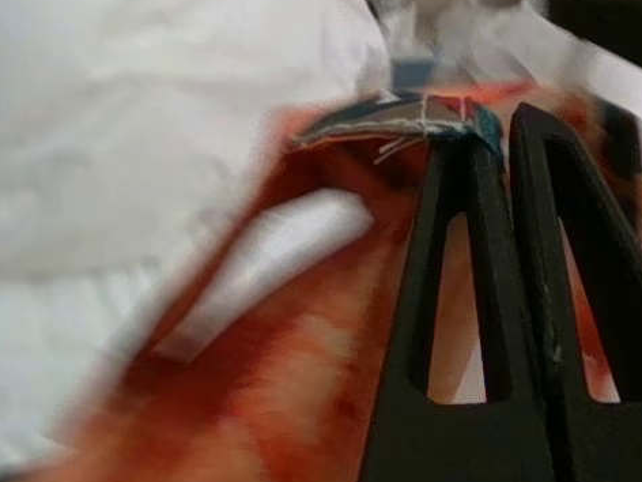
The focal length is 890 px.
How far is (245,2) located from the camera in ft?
3.636

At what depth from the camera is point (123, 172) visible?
3.232 ft

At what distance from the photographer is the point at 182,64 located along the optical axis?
39.94 inches

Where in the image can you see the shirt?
[206,466]

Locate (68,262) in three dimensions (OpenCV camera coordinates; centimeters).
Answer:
(-27.2, 2.1, 100.4)

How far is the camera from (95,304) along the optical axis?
99.8 centimetres

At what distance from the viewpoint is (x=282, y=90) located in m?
1.135

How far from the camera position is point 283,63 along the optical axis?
3.716 ft

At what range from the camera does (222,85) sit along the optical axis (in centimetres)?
105.8

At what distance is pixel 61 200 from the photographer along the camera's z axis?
0.961 metres
